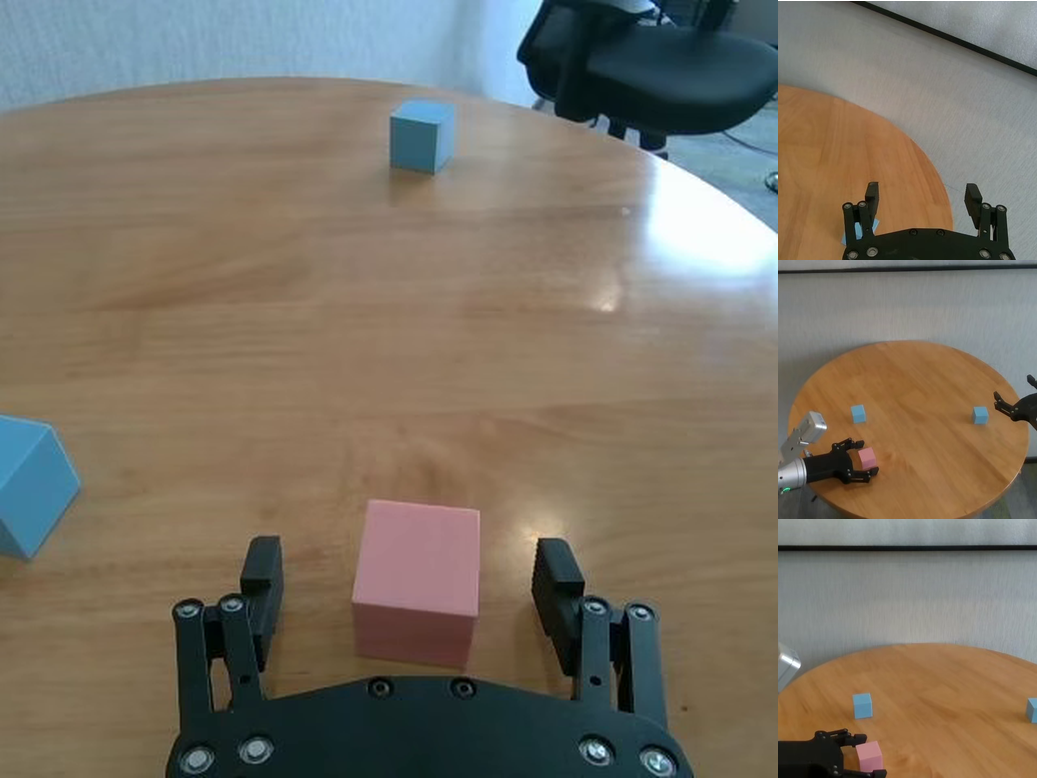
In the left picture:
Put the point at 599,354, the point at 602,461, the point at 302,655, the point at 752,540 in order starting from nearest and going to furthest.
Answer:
1. the point at 302,655
2. the point at 752,540
3. the point at 602,461
4. the point at 599,354

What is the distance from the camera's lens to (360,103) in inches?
18.37

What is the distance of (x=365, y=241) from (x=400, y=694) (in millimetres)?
254

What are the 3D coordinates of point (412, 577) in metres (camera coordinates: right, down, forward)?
(0.006, 0.046, 0.153)

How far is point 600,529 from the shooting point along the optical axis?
0.200 metres

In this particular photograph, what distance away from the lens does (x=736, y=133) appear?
90.78 inches

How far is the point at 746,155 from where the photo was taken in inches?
85.47

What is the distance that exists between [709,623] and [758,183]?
2242 mm

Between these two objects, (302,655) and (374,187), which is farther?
(374,187)

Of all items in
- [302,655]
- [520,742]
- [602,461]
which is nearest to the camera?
[520,742]

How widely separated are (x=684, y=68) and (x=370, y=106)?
4.450ft

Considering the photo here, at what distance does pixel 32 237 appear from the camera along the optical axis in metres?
0.330

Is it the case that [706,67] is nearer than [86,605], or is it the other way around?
[86,605]

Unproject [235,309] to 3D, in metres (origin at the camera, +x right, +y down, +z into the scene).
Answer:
(-0.069, -0.036, 0.283)

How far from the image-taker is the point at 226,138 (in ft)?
1.380

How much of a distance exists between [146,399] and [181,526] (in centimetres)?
6.3

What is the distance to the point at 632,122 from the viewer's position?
4.851 feet

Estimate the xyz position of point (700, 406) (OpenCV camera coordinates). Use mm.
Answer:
(117, 6, 240)

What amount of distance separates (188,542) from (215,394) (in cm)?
6.6

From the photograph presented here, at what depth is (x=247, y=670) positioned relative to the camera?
128mm

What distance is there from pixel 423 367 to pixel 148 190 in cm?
21.8

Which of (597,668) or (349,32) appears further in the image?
(349,32)

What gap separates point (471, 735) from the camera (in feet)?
0.326
